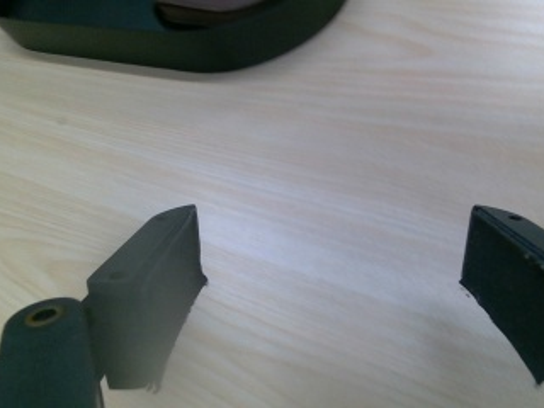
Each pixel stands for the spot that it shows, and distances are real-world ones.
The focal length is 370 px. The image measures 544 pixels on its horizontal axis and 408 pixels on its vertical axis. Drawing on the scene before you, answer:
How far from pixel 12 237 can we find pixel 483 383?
229 mm

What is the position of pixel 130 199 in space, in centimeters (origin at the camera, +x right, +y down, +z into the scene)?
(-7.2, -0.2, 19.5)

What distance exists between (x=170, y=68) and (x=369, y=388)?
0.679ft

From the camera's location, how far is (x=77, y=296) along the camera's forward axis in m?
0.175

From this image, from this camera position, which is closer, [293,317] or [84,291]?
[293,317]

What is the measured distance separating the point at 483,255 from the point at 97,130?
0.216 meters

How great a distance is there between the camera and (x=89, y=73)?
255 millimetres

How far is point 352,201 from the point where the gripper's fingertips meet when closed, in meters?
0.054

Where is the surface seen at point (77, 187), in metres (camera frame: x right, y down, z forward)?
(-0.106, -0.009, 0.209)

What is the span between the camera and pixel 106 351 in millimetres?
71

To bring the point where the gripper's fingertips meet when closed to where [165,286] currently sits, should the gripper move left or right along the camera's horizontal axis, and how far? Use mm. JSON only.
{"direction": "left", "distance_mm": 39}

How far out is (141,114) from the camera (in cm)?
22.3

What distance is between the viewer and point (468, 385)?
0.391ft

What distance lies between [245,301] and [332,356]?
0.136ft

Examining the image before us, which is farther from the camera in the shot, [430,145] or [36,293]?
[36,293]

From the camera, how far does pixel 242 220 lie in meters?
0.172

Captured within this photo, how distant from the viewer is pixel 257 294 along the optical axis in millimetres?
154

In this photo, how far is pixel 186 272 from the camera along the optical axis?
0.093 metres

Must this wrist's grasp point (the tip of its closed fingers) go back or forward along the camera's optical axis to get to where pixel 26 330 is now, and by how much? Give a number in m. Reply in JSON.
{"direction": "back", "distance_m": 0.051}

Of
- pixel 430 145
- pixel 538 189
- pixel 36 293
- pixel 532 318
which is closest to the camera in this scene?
pixel 532 318

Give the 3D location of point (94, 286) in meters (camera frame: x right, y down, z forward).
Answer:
(-0.031, 0.015, 0.068)

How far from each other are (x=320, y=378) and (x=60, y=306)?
0.318ft

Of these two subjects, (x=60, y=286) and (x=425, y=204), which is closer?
(x=425, y=204)

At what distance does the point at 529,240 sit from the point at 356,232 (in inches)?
3.27

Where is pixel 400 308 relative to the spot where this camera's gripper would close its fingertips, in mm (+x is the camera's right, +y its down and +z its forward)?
(31, 33, 25)

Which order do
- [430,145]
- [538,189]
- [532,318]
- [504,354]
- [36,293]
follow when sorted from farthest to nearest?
1. [36,293]
2. [430,145]
3. [538,189]
4. [504,354]
5. [532,318]

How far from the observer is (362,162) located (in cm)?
16.9
